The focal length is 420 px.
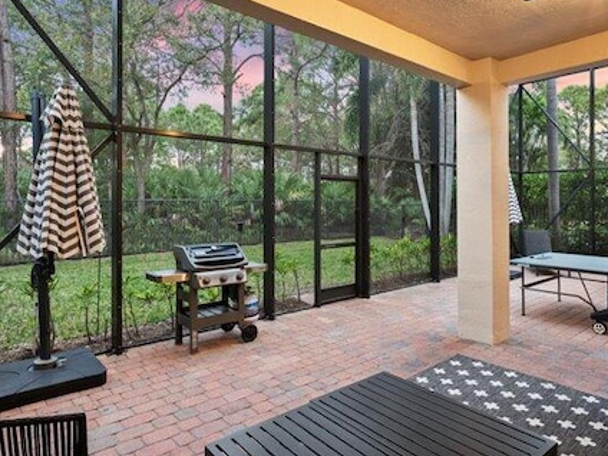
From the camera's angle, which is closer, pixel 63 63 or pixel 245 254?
pixel 63 63

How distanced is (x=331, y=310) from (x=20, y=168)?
12.6ft

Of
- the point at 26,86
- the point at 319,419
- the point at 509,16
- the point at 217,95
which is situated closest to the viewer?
the point at 319,419

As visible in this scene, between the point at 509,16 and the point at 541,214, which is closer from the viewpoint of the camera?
the point at 509,16

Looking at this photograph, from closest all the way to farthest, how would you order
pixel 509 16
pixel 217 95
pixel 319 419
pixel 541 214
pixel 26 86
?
1. pixel 319 419
2. pixel 509 16
3. pixel 26 86
4. pixel 217 95
5. pixel 541 214

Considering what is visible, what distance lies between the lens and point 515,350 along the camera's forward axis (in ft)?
13.6

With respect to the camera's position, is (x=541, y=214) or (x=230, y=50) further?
(x=541, y=214)

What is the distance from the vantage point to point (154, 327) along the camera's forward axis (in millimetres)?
4854

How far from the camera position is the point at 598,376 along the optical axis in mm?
3519

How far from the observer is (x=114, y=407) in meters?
3.27

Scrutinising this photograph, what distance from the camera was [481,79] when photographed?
4.19 m

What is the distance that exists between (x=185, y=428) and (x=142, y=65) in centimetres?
352

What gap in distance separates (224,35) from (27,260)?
3224 millimetres

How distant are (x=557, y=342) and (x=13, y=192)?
5.48 metres

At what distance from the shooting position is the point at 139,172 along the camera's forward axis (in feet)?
14.7

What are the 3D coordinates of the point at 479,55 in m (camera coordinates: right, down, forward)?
(1.81, -1.78, 4.07)

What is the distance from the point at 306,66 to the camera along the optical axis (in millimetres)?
5796

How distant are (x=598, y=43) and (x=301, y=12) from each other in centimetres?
272

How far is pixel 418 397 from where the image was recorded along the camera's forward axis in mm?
2307

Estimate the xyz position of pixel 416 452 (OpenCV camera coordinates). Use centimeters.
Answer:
(49, 94, 182)

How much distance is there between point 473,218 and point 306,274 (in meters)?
2.47

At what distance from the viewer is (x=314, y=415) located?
2154mm

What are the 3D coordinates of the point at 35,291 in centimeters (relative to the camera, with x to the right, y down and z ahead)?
(-237, 55, 398)
